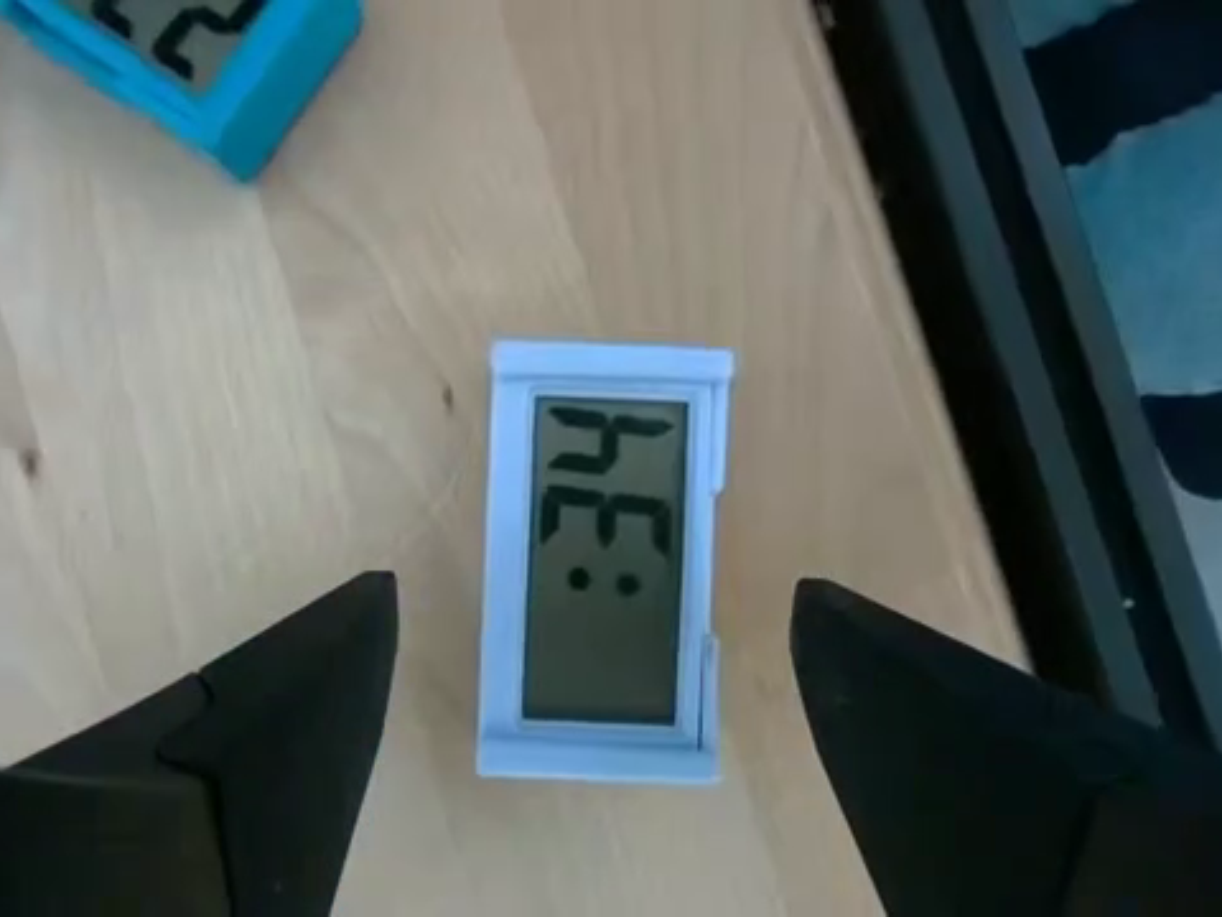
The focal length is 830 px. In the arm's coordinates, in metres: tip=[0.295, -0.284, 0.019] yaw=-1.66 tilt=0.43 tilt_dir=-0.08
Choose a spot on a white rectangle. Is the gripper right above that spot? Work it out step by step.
White rectangle: at (612, 559)
Where the gripper would land: (585, 604)
Offset right in the picture ≈ 0.003 m
Offset up in the picture ≈ 0.006 m
Picture right, in the arm's axes = (cos(yaw), sin(yaw)) = (cos(-1.66), sin(-1.66)) = (-0.089, -0.996)
Picture up, in the arm's axes = (-sin(yaw), cos(yaw)) = (0.996, -0.089)
Move = offset right * picture right + offset up * picture up = 0.003 * (-0.089, -0.996) + 0.006 * (0.996, -0.089) = (0.006, -0.004) m
Target = tip + move = (0.295, -0.284) + (0.006, -0.004) = (0.301, -0.288) m
Length of the move = sqrt(0.006^2 + (-0.004)^2) = 0.007 m
Lined up (within 0.02 m)? 0.007 < 0.02, so yes
